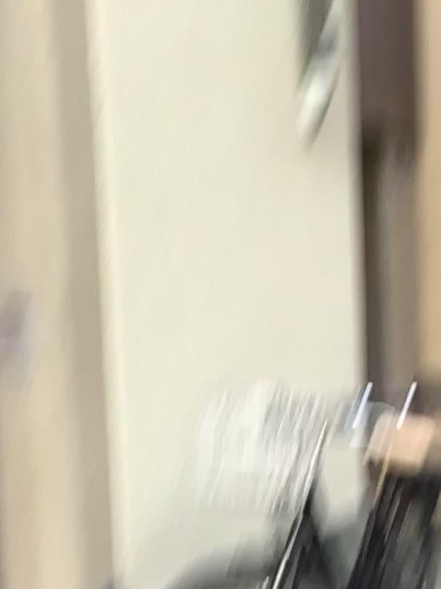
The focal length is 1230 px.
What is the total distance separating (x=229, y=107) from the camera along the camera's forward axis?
155 inches

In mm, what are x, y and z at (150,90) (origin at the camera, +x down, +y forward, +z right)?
(-566, 3510, -194)

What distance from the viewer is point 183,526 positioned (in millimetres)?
3588

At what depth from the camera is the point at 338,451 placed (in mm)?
4526

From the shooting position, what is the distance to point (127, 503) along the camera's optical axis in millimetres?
3337

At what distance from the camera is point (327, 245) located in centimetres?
460

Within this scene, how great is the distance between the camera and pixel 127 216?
340cm

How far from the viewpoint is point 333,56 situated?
4609mm

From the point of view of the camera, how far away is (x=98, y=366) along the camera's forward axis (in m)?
3.18

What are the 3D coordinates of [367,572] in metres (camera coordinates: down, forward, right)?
(1.00, 4.32, 0.53)

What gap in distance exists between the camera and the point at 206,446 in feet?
11.8

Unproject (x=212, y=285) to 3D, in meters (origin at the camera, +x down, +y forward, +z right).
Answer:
(-0.03, 3.78, -0.02)
